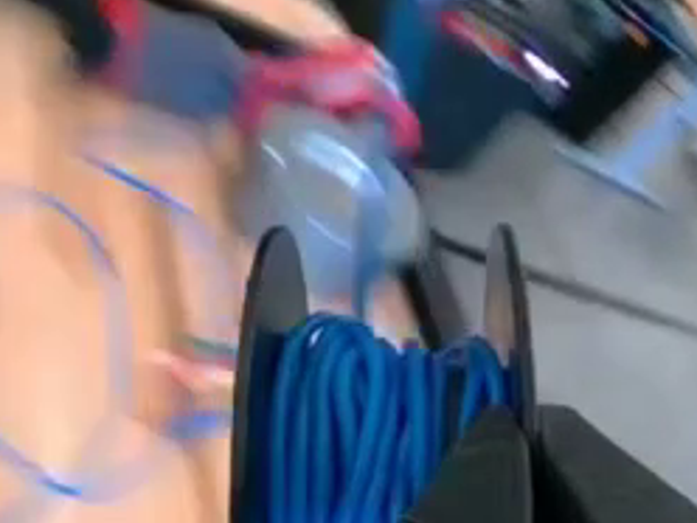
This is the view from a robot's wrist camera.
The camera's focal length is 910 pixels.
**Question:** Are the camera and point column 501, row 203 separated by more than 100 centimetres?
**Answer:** yes

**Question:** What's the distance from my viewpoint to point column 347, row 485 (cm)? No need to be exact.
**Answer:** Maybe 12 centimetres.

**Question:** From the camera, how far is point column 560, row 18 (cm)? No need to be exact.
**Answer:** It's about 352 centimetres away.

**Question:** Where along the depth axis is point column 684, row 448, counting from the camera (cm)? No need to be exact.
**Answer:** I'd estimate 253 centimetres.

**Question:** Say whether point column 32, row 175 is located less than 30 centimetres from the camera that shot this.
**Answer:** no

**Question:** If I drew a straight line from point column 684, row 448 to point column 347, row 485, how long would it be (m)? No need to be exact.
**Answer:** About 2.64 metres apart.

